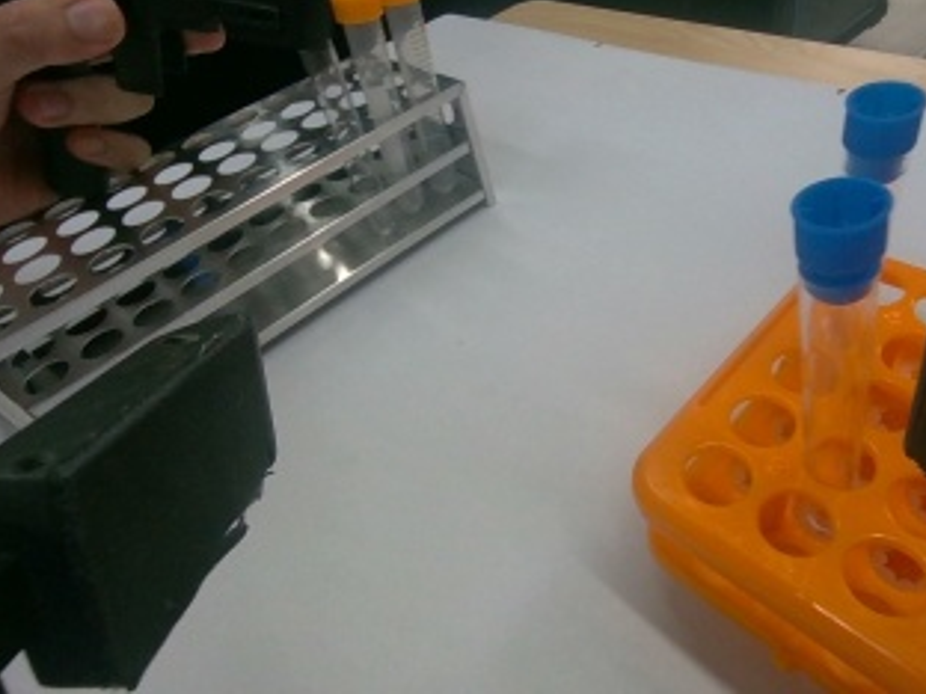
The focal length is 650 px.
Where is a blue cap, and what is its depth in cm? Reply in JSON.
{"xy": [841, 209], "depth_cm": 11.6}
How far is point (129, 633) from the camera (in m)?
0.060
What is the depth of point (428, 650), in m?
0.201
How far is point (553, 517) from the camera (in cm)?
22.6
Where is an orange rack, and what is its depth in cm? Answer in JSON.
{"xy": [891, 606], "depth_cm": 14.2}
